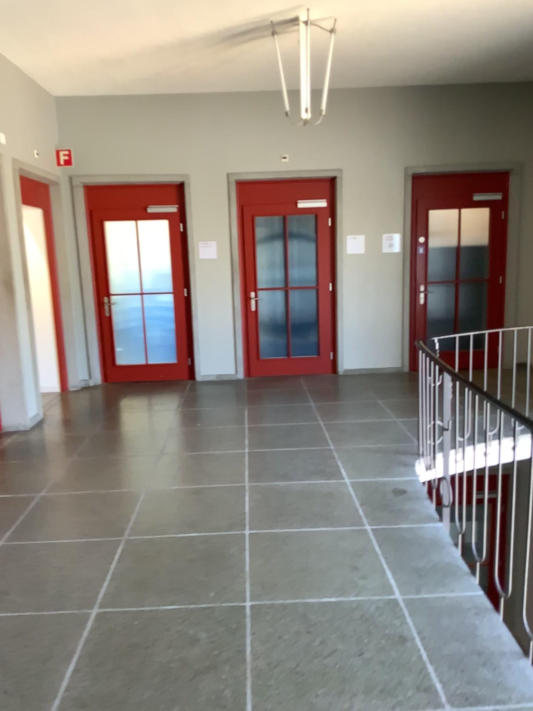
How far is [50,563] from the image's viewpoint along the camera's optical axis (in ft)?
9.86

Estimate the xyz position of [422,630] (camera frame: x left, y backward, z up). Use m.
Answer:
(-0.65, -2.41, -1.17)

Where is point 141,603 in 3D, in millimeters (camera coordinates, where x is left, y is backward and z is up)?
(562, -2650, -1157)

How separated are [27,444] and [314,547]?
2.87 metres

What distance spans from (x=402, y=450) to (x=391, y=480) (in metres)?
0.62

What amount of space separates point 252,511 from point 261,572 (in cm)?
70

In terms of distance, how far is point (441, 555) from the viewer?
297 cm

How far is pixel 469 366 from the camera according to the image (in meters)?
4.59

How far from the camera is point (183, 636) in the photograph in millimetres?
2412

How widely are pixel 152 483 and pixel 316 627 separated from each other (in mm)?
1876

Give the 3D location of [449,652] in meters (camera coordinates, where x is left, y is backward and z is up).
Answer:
(-0.72, -2.28, -1.19)

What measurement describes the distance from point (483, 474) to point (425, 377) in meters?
0.99

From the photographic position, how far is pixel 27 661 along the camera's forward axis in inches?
89.6

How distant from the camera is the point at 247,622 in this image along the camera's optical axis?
248 cm

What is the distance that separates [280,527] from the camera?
3342 mm

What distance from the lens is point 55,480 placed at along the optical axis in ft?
13.5

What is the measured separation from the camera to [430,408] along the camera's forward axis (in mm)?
3484
